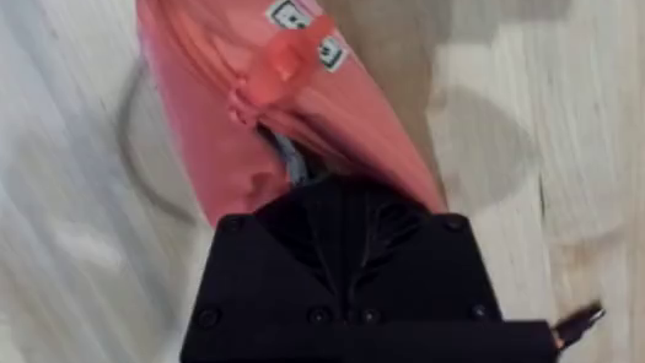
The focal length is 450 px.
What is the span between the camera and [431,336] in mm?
114

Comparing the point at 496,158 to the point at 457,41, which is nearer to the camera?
the point at 457,41

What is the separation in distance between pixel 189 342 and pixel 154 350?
0.213 m

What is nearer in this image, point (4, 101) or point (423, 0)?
point (423, 0)

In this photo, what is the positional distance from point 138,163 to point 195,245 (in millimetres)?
60

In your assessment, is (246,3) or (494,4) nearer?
(246,3)

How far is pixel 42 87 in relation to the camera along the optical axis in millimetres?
242

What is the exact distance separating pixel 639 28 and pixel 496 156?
3.71 inches

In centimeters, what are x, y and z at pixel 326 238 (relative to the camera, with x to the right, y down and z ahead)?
(0.1, 2.0, 16.1)

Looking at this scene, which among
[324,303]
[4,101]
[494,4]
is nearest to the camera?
[324,303]

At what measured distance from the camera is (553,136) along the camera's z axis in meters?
0.243

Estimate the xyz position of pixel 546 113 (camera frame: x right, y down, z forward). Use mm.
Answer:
(121, -37, 237)

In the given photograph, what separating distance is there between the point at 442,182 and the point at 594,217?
0.094m

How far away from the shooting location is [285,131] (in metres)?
0.182

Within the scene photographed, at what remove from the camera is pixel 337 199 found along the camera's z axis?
0.569 feet

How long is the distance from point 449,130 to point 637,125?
103mm

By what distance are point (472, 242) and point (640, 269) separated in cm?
19.3

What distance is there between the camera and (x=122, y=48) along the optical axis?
0.233 meters

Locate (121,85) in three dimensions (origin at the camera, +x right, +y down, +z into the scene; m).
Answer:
(-0.107, -0.051, 0.240)

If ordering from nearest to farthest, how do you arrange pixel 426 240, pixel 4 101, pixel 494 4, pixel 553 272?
pixel 426 240 → pixel 494 4 → pixel 4 101 → pixel 553 272

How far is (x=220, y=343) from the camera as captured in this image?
0.407 ft

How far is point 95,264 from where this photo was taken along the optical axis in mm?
287

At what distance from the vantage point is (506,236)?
0.881ft
